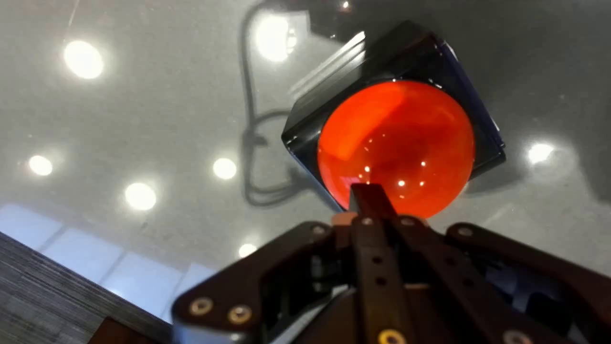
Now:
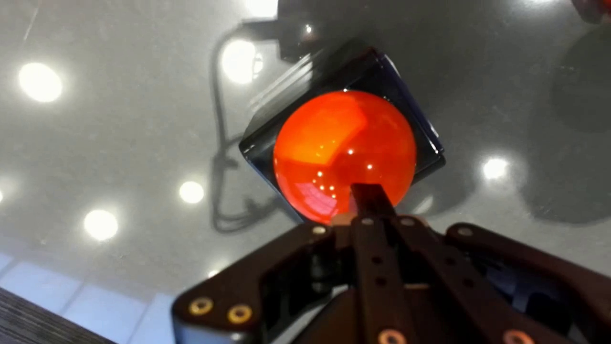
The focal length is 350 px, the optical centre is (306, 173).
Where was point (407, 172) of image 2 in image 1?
[464, 167]
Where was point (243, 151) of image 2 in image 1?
[286, 142]
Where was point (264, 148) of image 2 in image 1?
[308, 139]
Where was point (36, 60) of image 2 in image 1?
[82, 46]
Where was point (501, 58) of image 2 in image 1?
[574, 40]
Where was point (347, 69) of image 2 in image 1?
[399, 58]
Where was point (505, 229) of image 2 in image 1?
[562, 229]
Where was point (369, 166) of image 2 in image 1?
[421, 163]
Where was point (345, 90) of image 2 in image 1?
[397, 79]
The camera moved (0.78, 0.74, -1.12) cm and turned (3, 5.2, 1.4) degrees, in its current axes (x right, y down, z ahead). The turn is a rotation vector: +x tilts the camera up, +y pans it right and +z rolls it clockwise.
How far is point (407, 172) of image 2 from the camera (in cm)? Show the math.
Same point in image 1: (464, 167)
Lens distortion: small
With the camera's turn undone = (464, 167) rotated by (-3, -5.2, -1.4) degrees = (427, 182)
Shift in x = 427 - 407 = 20 px
Pixels from centre = 427 - 306 = 121 px
Depth = (focal length * move right - pixels from centre * move ahead) / shift = (350 * 0.78 - 121 * (-1.12)) / 20 = (273 - (-135.52)) / 20 = 408.52 / 20 = 20.4 cm
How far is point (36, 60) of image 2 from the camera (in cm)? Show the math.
Same point in image 1: (82, 46)
Lens distortion: small
With the camera's turn undone = (82, 46) rotated by (-3, -5.2, -1.4) degrees = (36, 65)
Shift in y = 65 - 60 = 5 px, too small to triangulate
Estimated depth ≈ 28.2 cm
